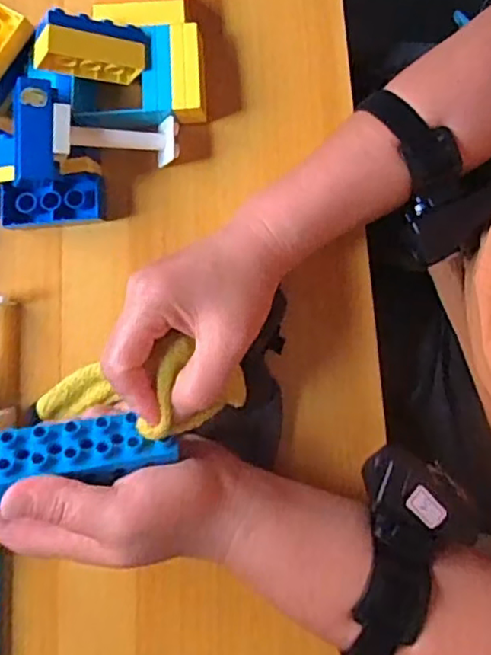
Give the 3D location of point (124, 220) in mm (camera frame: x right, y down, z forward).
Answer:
(-85, -81, 437)

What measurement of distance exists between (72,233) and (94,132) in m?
0.078

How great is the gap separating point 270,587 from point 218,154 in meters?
0.264

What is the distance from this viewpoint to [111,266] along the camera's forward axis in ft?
1.442

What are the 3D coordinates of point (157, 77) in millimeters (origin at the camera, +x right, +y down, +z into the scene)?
(-61, -172, 393)

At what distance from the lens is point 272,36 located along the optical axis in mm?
422

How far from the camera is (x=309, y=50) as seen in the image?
419 millimetres

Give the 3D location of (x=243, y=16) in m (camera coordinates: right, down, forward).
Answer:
(-0.003, -0.239, 0.424)

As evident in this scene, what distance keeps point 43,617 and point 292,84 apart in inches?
15.02

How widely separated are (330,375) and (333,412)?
23 millimetres

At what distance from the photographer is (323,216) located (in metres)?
0.373

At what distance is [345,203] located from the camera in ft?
1.228

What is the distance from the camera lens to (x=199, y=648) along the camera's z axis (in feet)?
1.469

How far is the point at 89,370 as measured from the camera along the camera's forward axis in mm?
418

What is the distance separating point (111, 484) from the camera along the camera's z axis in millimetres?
369

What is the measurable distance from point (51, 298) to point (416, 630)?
295 mm

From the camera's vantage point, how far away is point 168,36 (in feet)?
1.291
